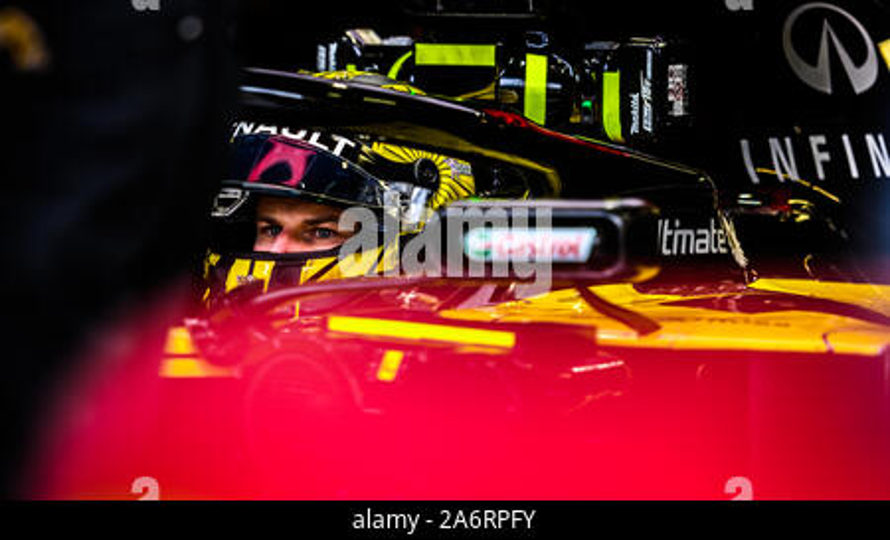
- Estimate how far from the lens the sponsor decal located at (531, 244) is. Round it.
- About 4 ft
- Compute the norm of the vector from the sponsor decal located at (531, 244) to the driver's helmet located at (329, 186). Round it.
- About 2 ft
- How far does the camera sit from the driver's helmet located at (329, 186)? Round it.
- About 5 ft
